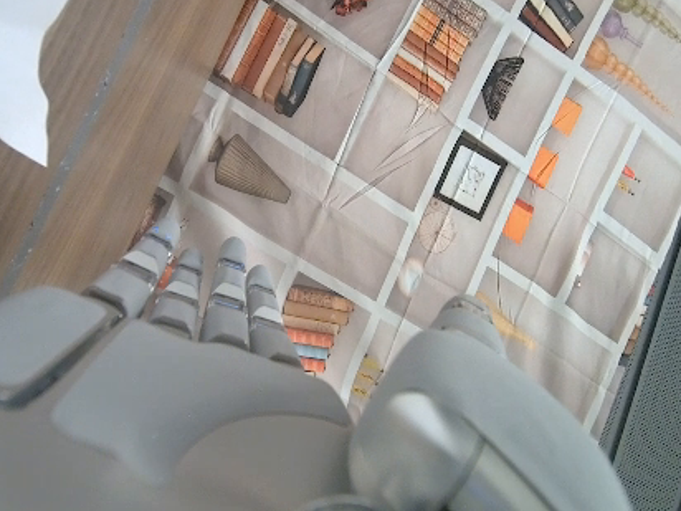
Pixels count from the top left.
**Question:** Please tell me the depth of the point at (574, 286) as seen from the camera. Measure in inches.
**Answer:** Roughly 28.8 inches from the viewpoint.

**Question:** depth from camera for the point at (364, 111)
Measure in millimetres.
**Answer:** Close to 605 millimetres.

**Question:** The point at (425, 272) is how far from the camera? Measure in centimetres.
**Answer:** It's roughly 64.2 centimetres from the lens.

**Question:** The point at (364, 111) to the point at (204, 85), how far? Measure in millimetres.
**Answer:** About 253 millimetres.

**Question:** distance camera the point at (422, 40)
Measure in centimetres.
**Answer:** 63.5 centimetres, roughly.

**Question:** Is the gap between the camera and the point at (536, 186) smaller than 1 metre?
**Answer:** Yes.

